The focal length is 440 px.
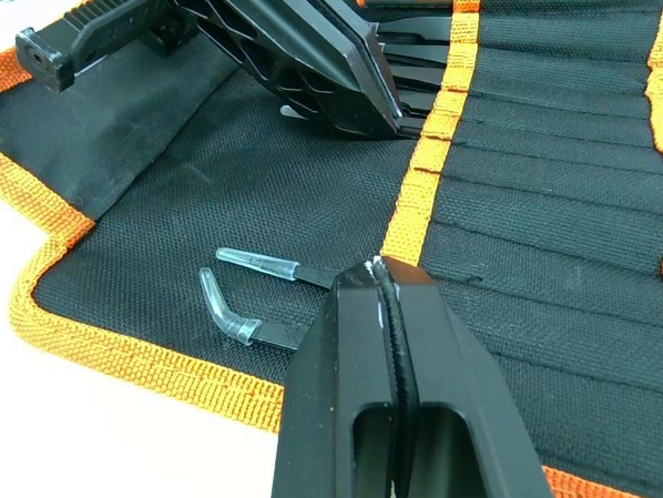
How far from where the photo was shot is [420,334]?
0.220ft

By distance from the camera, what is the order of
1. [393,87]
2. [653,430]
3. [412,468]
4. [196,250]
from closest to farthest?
[412,468]
[653,430]
[196,250]
[393,87]

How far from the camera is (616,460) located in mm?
84

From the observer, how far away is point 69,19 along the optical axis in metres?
0.117

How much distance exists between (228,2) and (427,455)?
0.409ft

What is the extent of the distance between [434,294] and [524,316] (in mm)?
38

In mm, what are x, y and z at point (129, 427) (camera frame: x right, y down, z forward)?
(-45, 40, 98)

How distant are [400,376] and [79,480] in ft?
0.249

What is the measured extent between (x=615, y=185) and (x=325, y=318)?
0.326 ft

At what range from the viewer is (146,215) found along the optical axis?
0.437ft

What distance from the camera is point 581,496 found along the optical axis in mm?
80

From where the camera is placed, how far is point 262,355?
0.344 ft

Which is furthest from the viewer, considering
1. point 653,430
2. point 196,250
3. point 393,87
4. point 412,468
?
point 393,87

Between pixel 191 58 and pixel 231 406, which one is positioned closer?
pixel 231 406

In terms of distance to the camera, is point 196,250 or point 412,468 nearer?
point 412,468

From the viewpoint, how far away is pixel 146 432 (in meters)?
0.097

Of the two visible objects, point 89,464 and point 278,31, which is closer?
point 89,464

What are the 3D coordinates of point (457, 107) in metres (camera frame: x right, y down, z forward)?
(0.044, -0.049, 0.150)

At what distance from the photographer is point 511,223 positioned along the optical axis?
118 mm

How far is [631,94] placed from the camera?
0.146 metres

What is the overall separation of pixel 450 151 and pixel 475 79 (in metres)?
0.038

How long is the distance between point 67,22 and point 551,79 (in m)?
0.153

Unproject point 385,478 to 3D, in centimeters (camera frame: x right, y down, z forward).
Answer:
(0.8, 3.2, 6.2)
